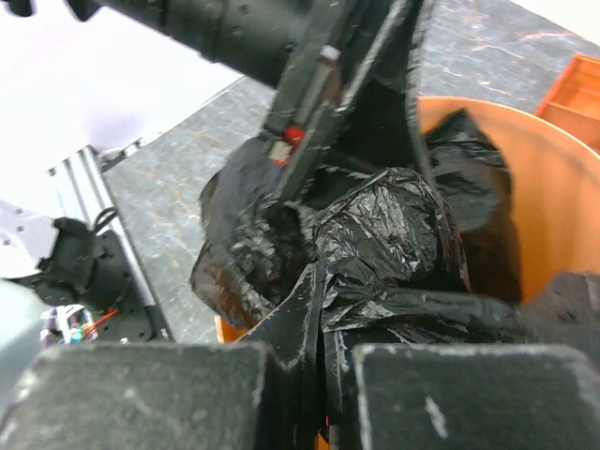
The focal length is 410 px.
> How much farther from the camera is the surface at column 68, row 165 than the surface at column 45, row 242? Report lengths in inches.
11.6
> depth of the surface at column 135, row 45
Report lengths in inches.
26.4
> Estimate, in the real 3D scene, the distance from the surface at column 548, row 181 to the surface at column 284, row 95. Report lengths in inches.
7.4
> Give me the range from the camera to the surface at column 578, row 182. Report lengths in inches.
9.1
